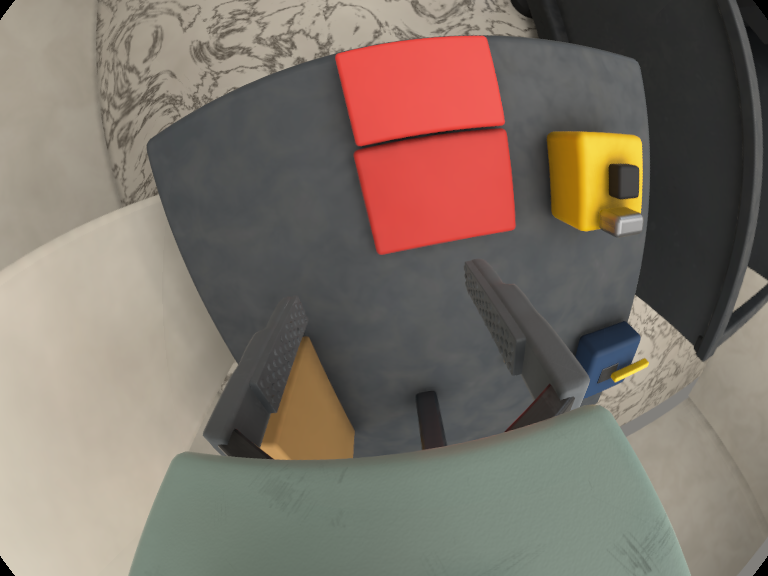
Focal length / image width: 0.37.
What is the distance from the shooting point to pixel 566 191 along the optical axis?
21.0 cm

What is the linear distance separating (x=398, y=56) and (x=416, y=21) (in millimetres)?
968

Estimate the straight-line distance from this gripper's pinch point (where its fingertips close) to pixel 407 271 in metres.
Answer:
0.152

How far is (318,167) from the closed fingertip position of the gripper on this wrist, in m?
0.160

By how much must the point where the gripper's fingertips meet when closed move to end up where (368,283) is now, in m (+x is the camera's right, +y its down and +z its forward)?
(-0.015, -0.007, 0.154)

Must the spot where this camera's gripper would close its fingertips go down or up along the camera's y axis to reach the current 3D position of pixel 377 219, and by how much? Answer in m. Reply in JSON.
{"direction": "up", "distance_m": 0.063}

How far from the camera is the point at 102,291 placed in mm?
220

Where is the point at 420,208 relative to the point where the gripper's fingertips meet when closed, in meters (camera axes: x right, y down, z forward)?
(0.033, -0.073, 0.108)

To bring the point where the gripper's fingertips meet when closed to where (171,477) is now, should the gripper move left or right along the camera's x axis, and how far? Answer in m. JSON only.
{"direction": "left", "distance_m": 0.041}

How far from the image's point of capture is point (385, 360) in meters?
0.338

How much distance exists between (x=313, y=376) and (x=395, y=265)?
15.4 cm

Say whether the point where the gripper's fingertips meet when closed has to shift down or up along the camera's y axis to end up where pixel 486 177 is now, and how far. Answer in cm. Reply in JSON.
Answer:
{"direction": "up", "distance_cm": 10.1}

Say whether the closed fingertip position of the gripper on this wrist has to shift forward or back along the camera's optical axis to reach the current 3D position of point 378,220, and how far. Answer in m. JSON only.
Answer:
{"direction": "forward", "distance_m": 0.112}

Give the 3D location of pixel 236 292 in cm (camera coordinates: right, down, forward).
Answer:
(-16.8, 0.5, 29.1)

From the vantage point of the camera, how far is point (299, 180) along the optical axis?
23.9 centimetres

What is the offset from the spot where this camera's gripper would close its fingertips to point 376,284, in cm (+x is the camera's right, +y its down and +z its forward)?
(-0.7, -0.6, 15.5)

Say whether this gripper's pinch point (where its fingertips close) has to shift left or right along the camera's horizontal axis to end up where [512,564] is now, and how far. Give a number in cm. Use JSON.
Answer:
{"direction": "right", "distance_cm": 1.6}

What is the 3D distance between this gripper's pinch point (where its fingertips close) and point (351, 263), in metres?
0.150

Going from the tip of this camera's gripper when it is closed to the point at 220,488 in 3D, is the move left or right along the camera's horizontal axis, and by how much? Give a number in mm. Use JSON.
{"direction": "left", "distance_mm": 27}

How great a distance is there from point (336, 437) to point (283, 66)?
1.159 metres
